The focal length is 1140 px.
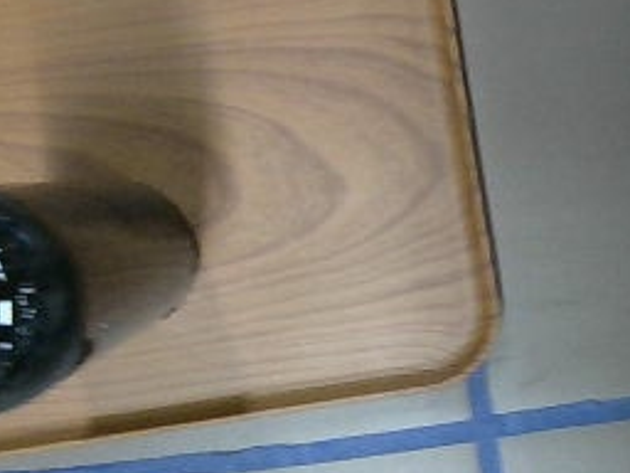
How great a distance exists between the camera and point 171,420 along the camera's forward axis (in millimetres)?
514

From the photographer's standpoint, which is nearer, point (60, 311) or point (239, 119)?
point (60, 311)

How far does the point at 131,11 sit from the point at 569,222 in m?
0.209

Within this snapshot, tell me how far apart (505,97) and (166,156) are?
0.149m

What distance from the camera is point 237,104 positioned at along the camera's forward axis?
1.635 ft

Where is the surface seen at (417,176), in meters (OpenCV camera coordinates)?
(0.044, -0.026, 0.487)

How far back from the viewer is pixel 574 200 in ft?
1.576

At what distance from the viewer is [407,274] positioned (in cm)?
49.1

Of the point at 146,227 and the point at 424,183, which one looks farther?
the point at 424,183

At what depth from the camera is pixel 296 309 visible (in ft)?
1.643

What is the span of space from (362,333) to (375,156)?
0.077 metres

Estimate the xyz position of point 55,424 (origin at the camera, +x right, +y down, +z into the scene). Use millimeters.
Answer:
(-115, 85, 523)

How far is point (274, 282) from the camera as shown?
50.1cm

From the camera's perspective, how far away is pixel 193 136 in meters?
0.503

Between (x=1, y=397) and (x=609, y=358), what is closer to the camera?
(x=1, y=397)

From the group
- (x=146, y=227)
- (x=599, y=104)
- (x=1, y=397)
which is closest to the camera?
(x=1, y=397)

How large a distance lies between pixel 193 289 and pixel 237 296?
0.020m

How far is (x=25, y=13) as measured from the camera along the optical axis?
0.511m

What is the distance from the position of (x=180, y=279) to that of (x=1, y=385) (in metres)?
0.148

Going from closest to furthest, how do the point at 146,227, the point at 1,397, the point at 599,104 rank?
the point at 1,397
the point at 146,227
the point at 599,104

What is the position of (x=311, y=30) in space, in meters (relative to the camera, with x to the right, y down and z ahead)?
(-0.001, -0.088, 0.490)

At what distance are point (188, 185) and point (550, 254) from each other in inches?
6.30

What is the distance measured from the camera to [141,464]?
1.706 ft
